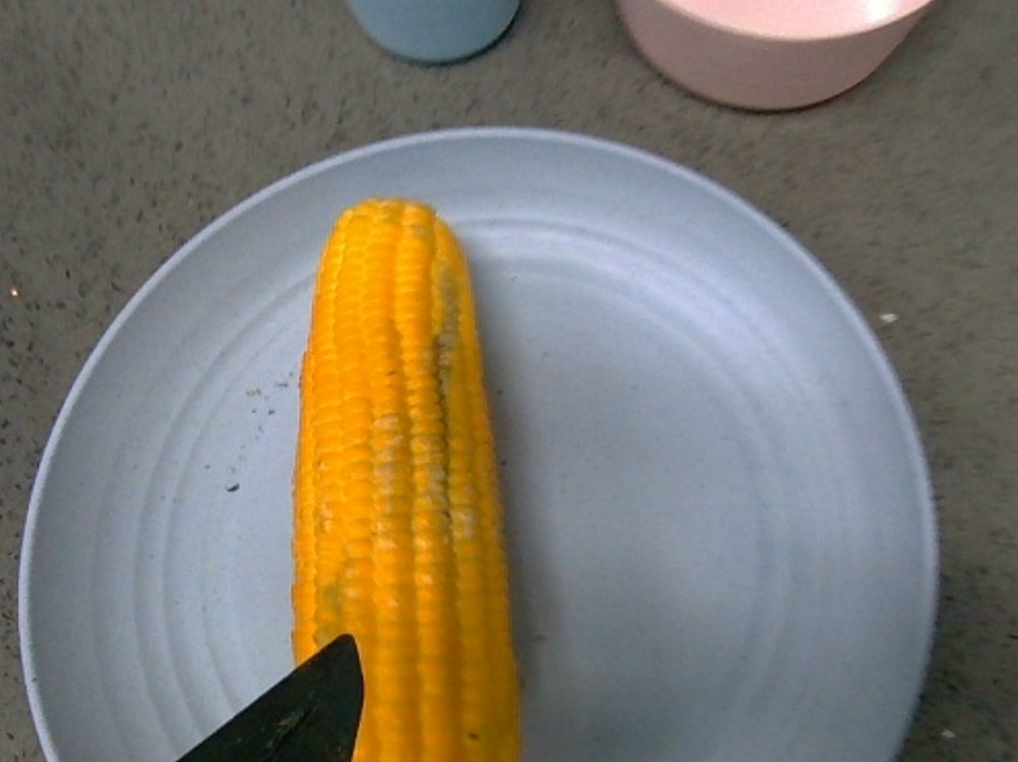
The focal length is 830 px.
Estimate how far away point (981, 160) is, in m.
0.261
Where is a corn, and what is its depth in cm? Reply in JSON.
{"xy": [403, 513], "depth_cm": 17.6}
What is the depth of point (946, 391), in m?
0.240
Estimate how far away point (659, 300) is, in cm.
23.6
